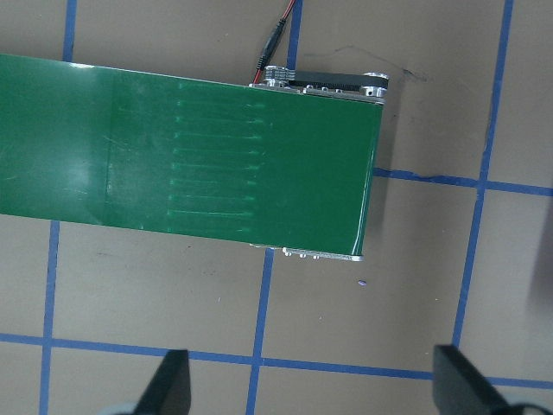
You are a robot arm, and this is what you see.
More than 30 cm between the camera and pixel (299, 249)? (yes/no)
Answer:
yes
Quick one: depth of pixel (270, 201)?
Answer:
Pixel (270, 201) is at a depth of 38.8 cm.
Distance between pixel (297, 396) and pixel (299, 249) please
Answer:
Between pixel (297, 396) and pixel (299, 249), the distance is 21.2 cm.
More than 20 cm between the camera and pixel (179, 206)? (yes/no)
Answer:
yes
pixel (302, 220) vs pixel (476, 122), which is further away
Answer:
Between pixel (302, 220) and pixel (476, 122), the object deeper in the scene is pixel (476, 122).
I'd like the distance from the camera to pixel (297, 396).
Answer:
Pixel (297, 396) has a depth from the camera of 48.8 cm.
